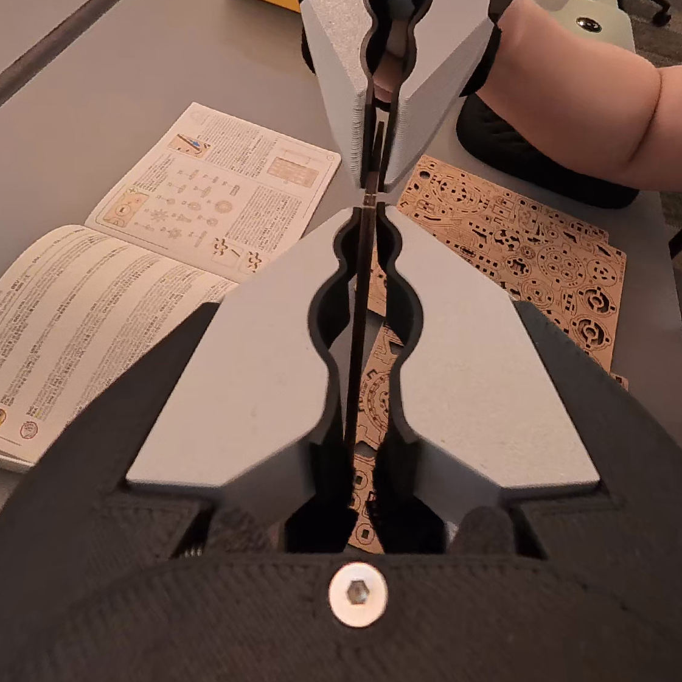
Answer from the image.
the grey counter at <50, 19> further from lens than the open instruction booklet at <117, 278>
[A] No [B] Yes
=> [B]
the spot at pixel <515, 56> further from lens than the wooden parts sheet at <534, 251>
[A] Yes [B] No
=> [B]
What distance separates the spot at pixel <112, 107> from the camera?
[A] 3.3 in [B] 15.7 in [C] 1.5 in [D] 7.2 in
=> [B]
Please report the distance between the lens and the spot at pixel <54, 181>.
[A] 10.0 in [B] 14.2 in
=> [B]
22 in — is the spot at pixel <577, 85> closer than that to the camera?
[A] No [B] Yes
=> [B]
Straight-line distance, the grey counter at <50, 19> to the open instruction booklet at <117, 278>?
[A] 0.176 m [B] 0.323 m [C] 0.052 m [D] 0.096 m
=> [B]
